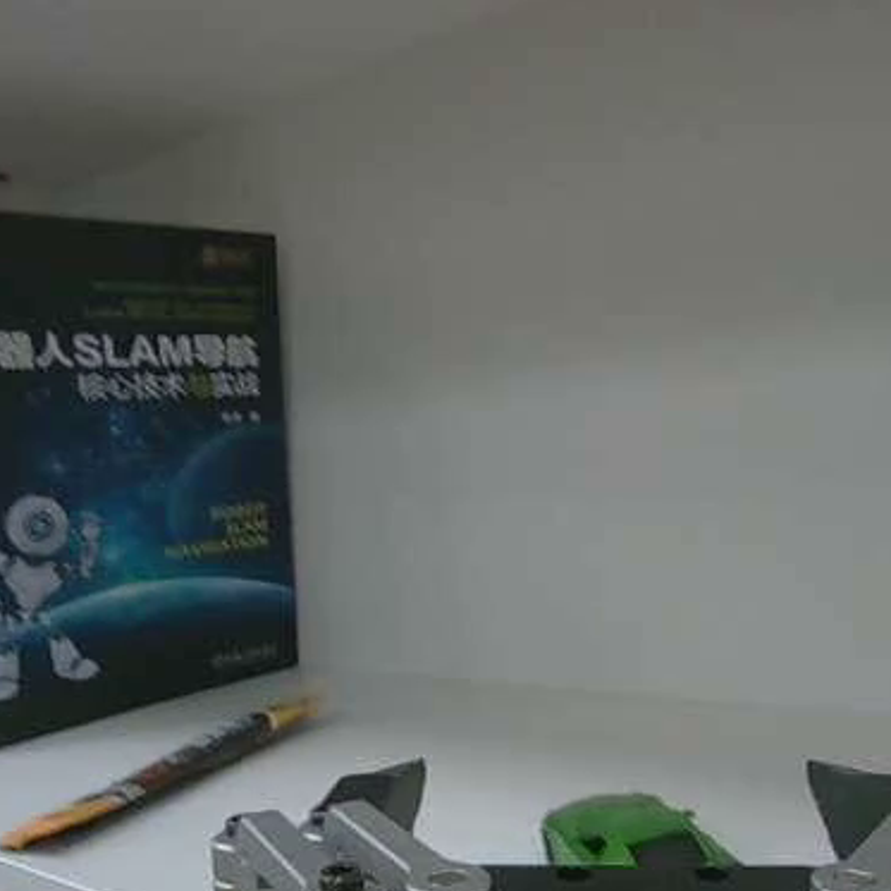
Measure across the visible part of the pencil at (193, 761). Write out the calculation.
Real span ≈ 14.2 cm
Edges: (10, 852), (314, 701)
Span in pixels = √((314 − 10)² + (852 − 701)²) = 339 px
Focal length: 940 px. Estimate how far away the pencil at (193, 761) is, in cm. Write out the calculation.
Distance = focal length × real span ÷ span in pixels = 940 × 14.2 ÷ 339 = 39.4 cm
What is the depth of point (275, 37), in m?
0.428
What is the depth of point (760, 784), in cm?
33.7
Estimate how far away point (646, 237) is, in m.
0.408
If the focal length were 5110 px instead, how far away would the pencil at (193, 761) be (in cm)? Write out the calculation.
Distance = focal length × real span ÷ span in pixels = 5110 × 14.2 ÷ 339 = 214.0 cm
